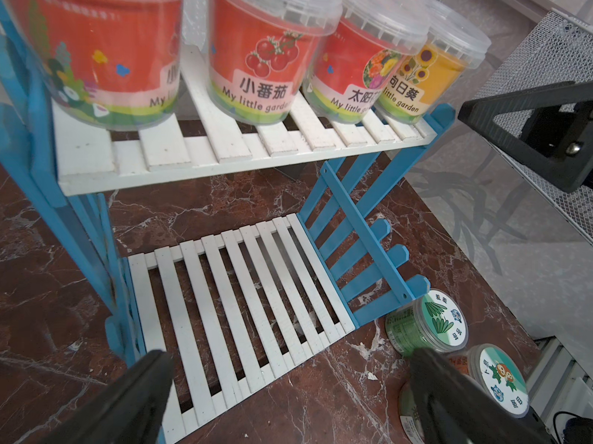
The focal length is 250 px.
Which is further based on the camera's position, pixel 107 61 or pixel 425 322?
pixel 425 322

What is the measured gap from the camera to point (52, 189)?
0.312 feet

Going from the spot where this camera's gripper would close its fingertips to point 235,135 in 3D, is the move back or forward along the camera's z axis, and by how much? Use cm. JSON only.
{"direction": "forward", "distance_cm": 4.4}

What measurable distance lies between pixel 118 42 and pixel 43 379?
340mm

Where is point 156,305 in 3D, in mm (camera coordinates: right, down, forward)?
(-183, 102, 321)

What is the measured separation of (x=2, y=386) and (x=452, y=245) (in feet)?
2.54

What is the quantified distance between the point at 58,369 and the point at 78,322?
4.6cm

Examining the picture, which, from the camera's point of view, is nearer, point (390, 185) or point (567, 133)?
point (567, 133)

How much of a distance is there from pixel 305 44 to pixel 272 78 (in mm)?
21

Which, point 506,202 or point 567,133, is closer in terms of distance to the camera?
point 567,133

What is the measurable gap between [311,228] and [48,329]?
36.6 cm

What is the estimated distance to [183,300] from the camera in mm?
323

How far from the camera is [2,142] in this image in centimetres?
7.7

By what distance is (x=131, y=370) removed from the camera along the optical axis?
0.08 metres

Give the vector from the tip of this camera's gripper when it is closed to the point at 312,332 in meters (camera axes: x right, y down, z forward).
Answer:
(0.025, 0.099, 0.267)

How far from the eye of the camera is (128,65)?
93 mm

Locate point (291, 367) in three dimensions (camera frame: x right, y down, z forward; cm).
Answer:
(-0.6, 18.1, 33.1)

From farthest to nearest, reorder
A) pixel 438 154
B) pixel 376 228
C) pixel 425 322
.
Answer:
pixel 438 154 → pixel 425 322 → pixel 376 228

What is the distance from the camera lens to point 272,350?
33.0 centimetres

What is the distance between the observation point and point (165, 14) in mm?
88

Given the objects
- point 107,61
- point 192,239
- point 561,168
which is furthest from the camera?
point 192,239

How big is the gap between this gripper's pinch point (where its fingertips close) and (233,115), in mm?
123

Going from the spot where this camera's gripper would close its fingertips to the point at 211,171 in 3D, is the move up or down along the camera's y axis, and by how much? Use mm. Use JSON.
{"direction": "up", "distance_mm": 75}

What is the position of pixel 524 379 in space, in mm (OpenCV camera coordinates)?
(425, 276, 476)

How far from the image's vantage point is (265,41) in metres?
0.11

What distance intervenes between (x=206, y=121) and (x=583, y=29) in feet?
2.05

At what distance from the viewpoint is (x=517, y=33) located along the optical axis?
0.51m
